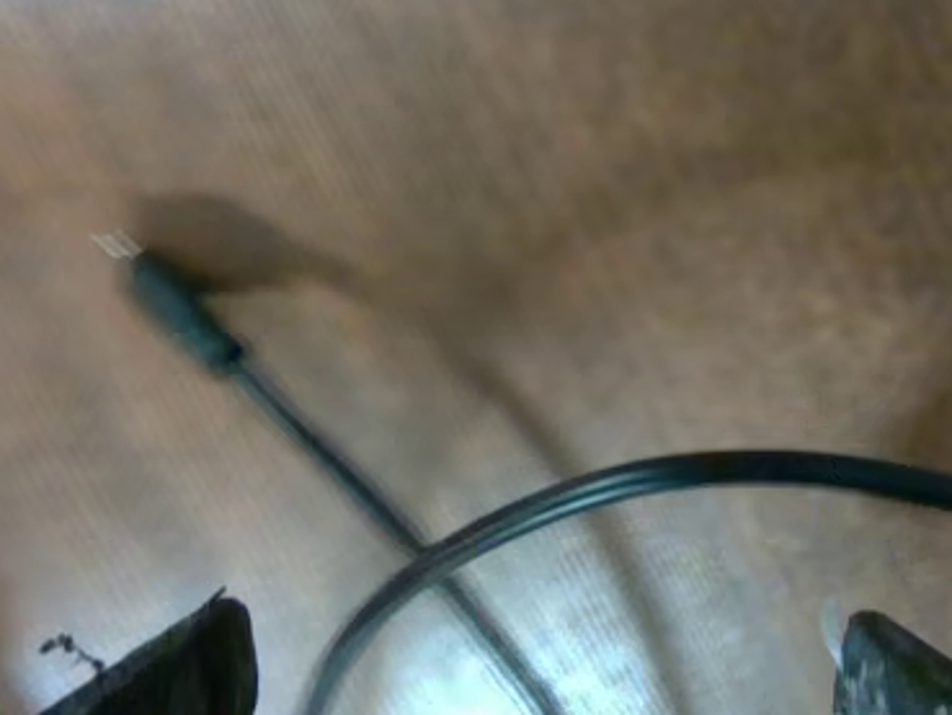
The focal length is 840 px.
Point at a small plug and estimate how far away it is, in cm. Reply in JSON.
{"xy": [166, 292], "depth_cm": 12.1}
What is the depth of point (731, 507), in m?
0.11
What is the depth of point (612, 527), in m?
0.12
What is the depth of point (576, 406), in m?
0.11
